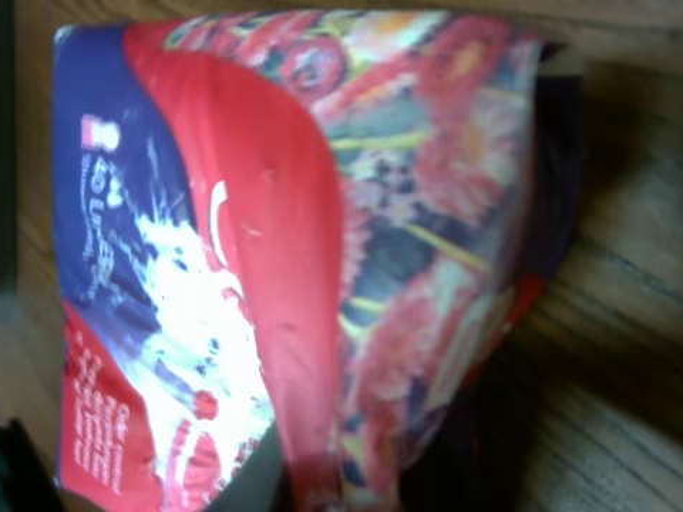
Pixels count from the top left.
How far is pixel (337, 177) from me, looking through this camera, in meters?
0.068 meters
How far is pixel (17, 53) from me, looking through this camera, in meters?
0.278 meters
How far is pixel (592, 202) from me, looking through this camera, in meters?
0.092 meters
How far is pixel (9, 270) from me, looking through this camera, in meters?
0.337 meters
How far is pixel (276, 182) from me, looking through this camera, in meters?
0.074 meters
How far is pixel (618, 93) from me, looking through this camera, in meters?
0.087 meters
